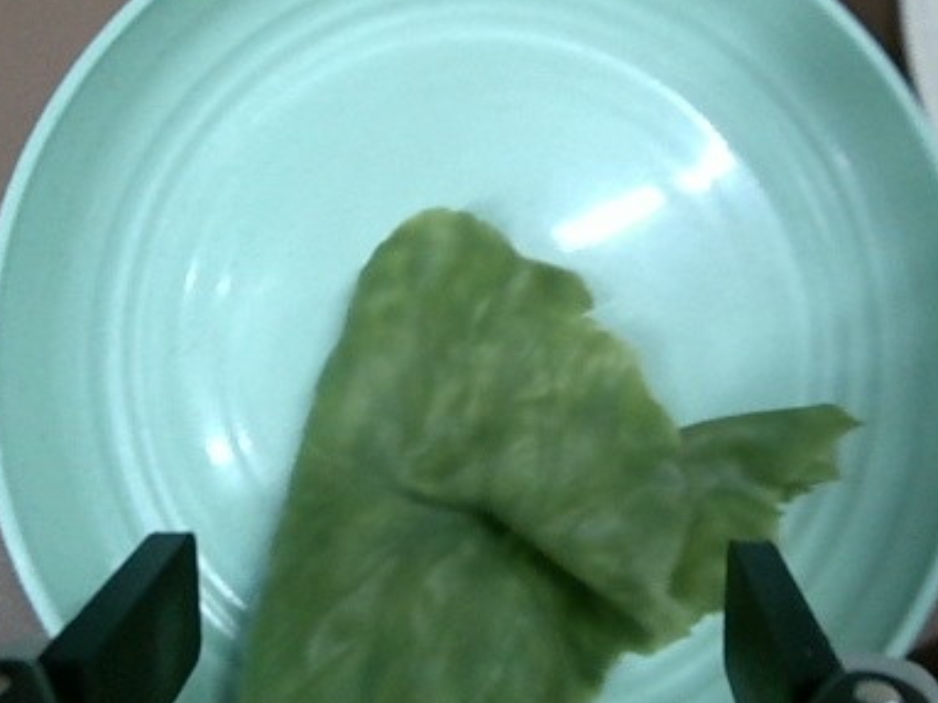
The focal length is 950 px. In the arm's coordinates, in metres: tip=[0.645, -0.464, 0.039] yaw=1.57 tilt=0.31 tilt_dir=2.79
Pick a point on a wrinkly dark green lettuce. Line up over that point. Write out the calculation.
Wrinkly dark green lettuce: at (500, 520)
Spot straight below the gripper: (458, 574)
Offset right in the picture ≈ 0.009 m
Offset up in the picture ≈ 0.010 m
Picture right, in the arm's axes = (cos(yaw), sin(yaw)) = (cos(1.57), sin(1.57)) = (0.001, 1.000)
Picture up, in the arm's axes = (-sin(yaw), cos(yaw)) = (-1.000, 0.001)
Move = offset right * picture right + offset up * picture up = 0.009 * (0.001, 1.000) + 0.010 * (-1.000, 0.001) = (-0.010, 0.009) m
New position = tip + move = (0.645, -0.464) + (-0.010, 0.009) = (0.635, -0.455) m
Distance to move = sqrt((-0.010)^2 + 0.009^2) = 0.013 m
Already lined up (within 0.02 m)? 0.013 < 0.02, so yes
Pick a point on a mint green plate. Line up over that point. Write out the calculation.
Mint green plate: at (554, 50)
Spot straight below the gripper: (458, 574)
Offset right in the picture ≈ 0.023 m
Offset up in the picture ≈ 0.112 m
Picture right, in the arm's axes = (cos(yaw), sin(yaw)) = (cos(1.57), sin(1.57)) = (0.001, 1.000)
Picture up, in the arm's axes = (-sin(yaw), cos(yaw)) = (-1.000, 0.001)
Move = offset right * picture right + offset up * picture up = 0.023 * (0.001, 1.000) + 0.112 * (-1.000, 0.001) = (-0.112, 0.023) m
New position = tip + move = (0.645, -0.464) + (-0.112, 0.023) = (0.533, -0.441) m
Distance to move = sqrt((-0.112)^2 + 0.023^2) = 0.114 m
Already lined up (within 0.02 m)? 0.114 >= 0.02, so no
